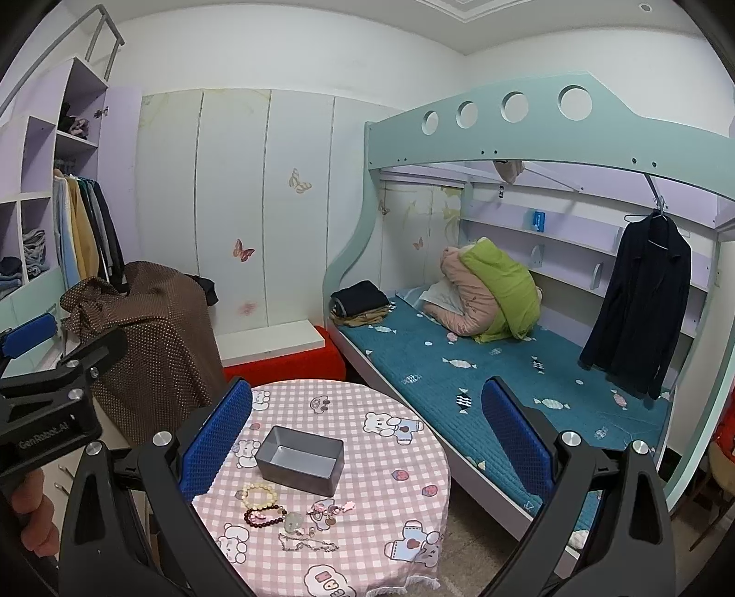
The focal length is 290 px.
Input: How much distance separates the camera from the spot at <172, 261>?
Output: Relative to the camera, the spot at <172, 261> sits at a depth of 1.318 m.
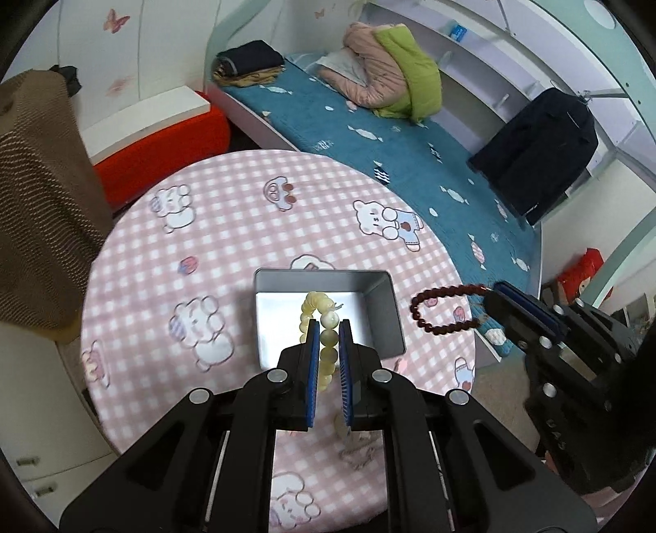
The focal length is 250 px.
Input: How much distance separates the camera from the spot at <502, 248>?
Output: Relative to the camera, the spot at <502, 248> sits at a depth of 0.992 m.
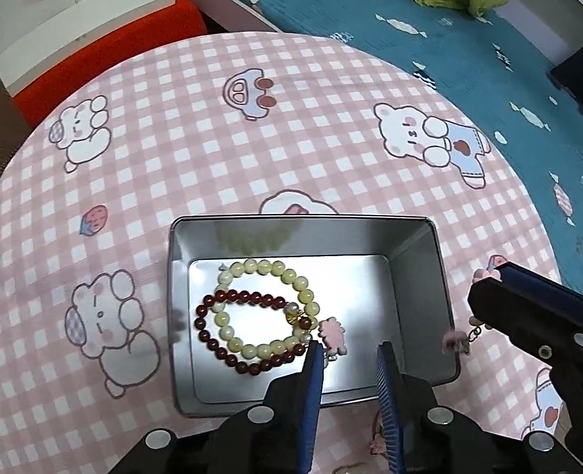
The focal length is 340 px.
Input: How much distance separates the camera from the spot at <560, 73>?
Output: Relative to the camera, the spot at <560, 73> sits at a depth of 0.925 m.
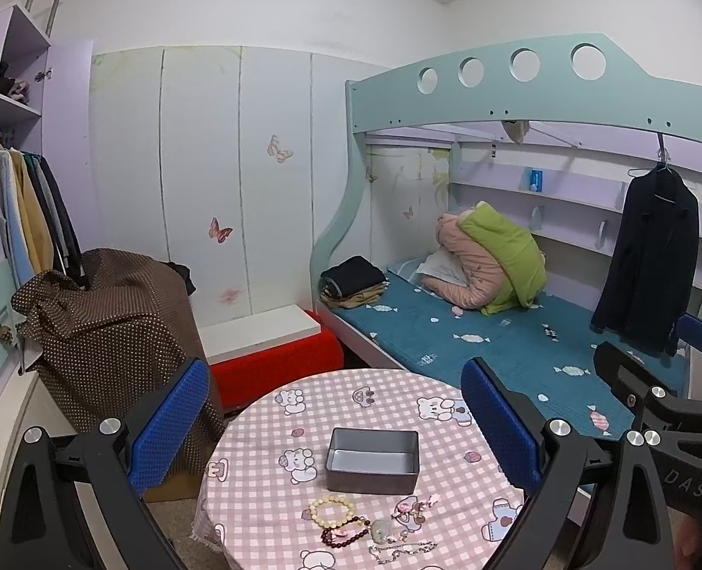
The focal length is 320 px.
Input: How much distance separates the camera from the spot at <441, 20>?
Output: Relative to the camera, the spot at <441, 20> sits at a depth of 1.727 m.
